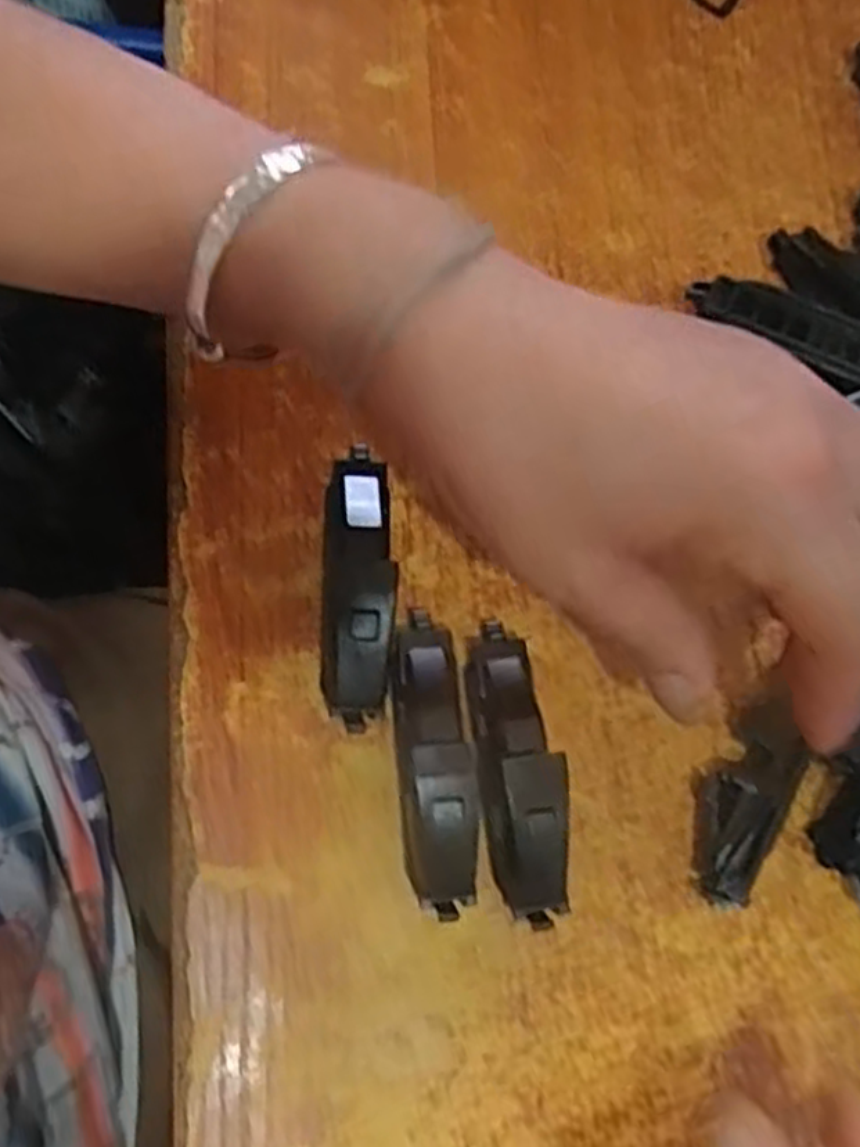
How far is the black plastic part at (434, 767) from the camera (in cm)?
26.9
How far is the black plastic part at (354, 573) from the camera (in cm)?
28.0
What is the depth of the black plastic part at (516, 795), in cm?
27.1
